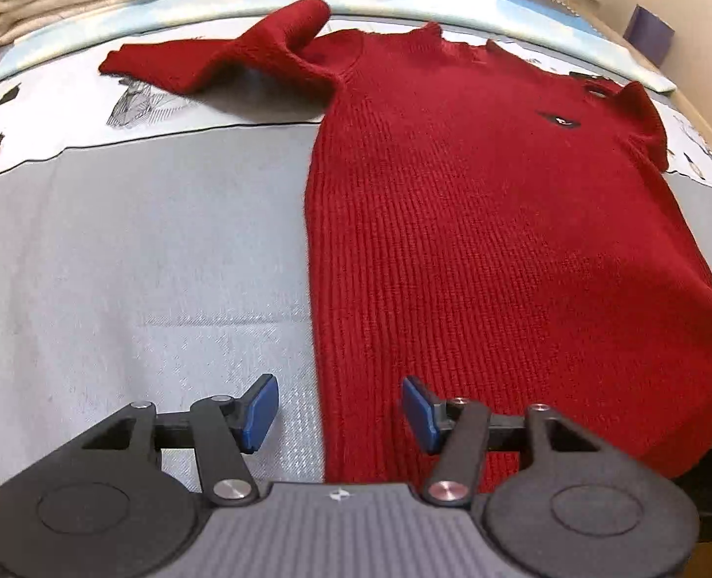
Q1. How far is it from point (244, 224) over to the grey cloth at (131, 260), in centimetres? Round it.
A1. 9 centimetres

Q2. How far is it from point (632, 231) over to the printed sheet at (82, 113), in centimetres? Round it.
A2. 67 centimetres

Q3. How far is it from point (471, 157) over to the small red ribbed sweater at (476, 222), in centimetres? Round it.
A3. 9 centimetres

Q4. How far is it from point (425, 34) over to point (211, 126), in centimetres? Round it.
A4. 37 centimetres

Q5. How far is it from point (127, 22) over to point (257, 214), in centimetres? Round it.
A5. 62 centimetres

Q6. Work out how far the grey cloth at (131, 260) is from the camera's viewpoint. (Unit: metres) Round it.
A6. 0.24 metres

